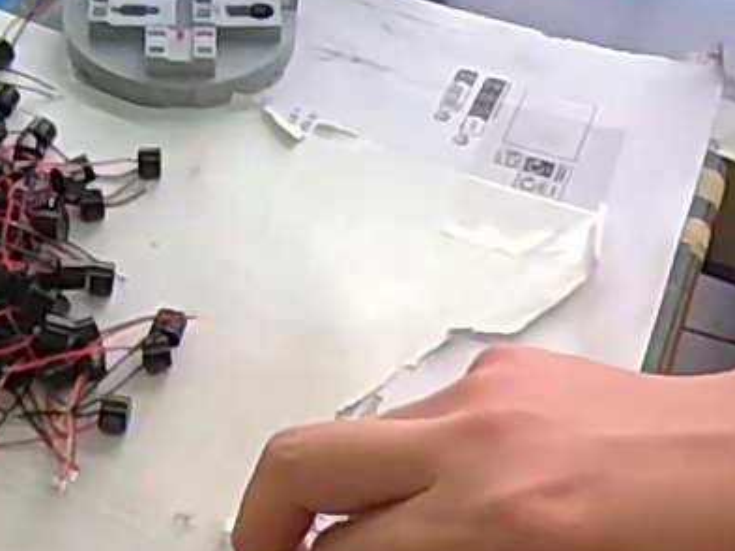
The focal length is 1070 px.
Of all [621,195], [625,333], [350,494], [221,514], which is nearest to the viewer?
[350,494]

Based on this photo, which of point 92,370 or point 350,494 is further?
point 92,370

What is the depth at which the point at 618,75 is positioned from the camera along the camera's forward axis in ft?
1.620

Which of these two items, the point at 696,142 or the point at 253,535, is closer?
the point at 253,535

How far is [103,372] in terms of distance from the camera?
0.359 m

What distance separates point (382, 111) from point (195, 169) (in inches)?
3.48

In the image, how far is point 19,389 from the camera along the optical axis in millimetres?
354

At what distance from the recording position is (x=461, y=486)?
0.243 meters

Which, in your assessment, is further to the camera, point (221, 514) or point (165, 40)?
point (165, 40)

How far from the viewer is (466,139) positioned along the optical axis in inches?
18.19

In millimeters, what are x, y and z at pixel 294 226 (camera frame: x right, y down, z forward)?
(-29, -19, 421)

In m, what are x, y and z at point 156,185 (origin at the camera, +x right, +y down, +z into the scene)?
(-0.084, -0.036, 0.421)

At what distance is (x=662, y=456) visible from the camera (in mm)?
256

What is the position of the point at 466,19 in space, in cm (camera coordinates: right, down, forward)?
(4.6, -12.0, 51.0)

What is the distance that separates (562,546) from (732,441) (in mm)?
55

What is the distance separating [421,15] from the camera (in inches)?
20.12

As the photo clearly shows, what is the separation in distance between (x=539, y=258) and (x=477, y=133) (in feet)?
0.243

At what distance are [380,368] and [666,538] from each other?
0.150 metres

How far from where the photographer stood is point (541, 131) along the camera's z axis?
0.472m

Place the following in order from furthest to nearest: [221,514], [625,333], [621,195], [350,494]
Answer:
[621,195], [625,333], [221,514], [350,494]

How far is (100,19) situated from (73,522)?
8.83 inches

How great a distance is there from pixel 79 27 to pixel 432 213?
17.1cm

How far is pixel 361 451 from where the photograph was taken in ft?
0.846
